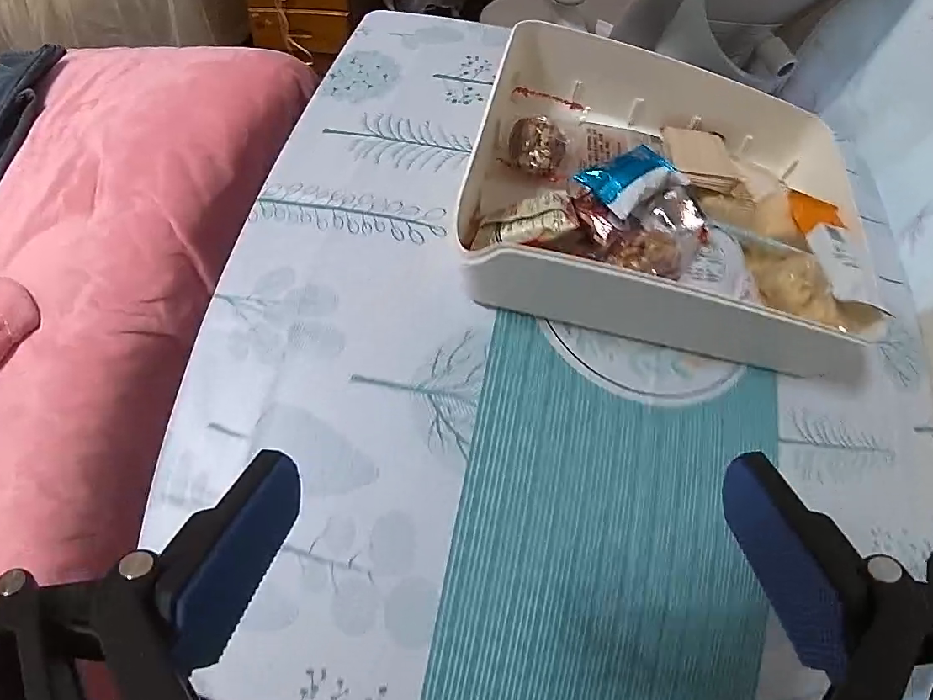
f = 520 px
If a pointer landed on the blue-and-silver packet at (622, 179) when it was meant for the orange-and-white pouch at (816, 215), which direction would correct it, right or left?
=> Right.
Facing the camera, which way do I nudge the orange-and-white pouch at (816, 215) so it gets nearer the round brown foil ball at (538, 145), my left or right?
=> Right.
